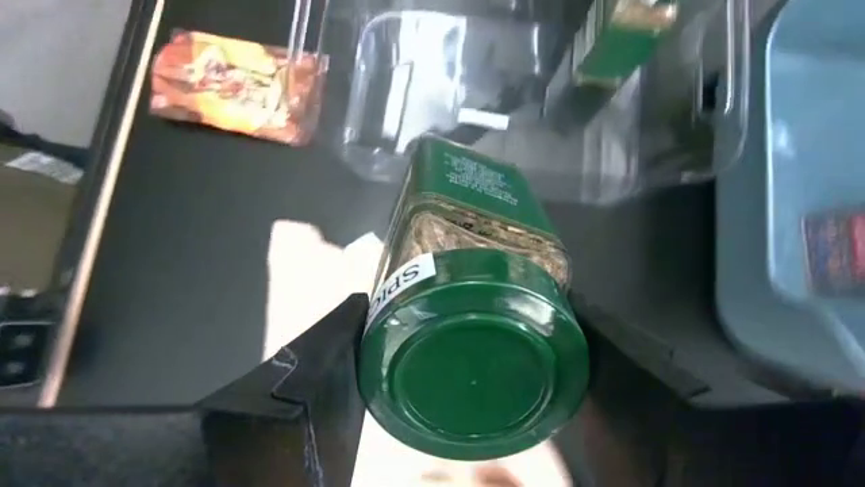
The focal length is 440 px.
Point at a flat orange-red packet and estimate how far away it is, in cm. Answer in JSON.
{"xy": [238, 85], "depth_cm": 34.1}
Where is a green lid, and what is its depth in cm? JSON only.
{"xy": [472, 322], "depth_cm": 7.7}
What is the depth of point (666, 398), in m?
0.063
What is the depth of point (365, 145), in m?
0.345
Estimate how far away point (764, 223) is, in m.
0.262
